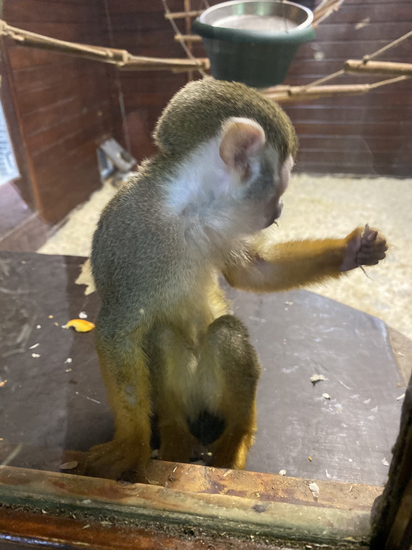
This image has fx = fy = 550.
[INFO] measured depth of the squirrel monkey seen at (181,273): 32.2 centimeters
